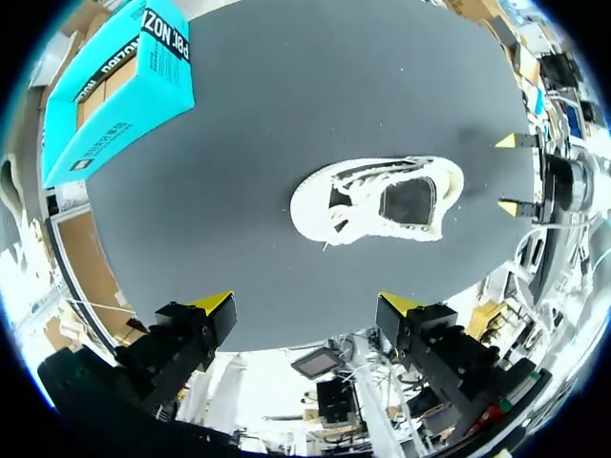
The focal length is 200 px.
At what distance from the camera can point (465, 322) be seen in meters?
1.481

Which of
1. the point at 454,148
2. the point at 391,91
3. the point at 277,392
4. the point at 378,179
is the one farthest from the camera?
the point at 277,392

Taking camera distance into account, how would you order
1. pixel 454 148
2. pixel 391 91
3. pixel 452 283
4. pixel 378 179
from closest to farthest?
pixel 378 179, pixel 391 91, pixel 454 148, pixel 452 283

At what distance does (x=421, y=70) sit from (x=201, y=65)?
1.204 ft

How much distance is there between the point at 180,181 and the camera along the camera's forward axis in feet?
0.876

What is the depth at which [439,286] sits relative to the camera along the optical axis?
34.5cm

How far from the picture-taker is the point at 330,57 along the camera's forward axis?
0.742 feet

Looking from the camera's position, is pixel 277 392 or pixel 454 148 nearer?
pixel 454 148

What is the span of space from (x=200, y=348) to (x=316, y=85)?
0.311 metres

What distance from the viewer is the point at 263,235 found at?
0.973 ft

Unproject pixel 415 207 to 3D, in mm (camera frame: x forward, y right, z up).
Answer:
(204, 122, 18)

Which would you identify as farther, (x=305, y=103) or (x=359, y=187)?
(x=305, y=103)

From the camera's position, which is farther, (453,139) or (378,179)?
(453,139)

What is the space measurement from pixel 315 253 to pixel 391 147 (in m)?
0.200

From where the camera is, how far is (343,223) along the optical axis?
235 millimetres

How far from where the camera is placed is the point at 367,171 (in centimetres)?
22.9

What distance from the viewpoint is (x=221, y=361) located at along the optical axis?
141.1 centimetres

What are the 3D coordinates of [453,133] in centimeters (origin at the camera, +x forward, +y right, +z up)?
(26.1, 26.0, 16.1)

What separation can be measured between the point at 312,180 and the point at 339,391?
142.4 cm

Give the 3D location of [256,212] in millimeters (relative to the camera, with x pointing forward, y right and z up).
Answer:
(287, -74, 17)

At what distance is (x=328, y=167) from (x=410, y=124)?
153 millimetres

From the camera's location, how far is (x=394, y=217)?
0.212 m

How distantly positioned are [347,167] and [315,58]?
0.589 ft
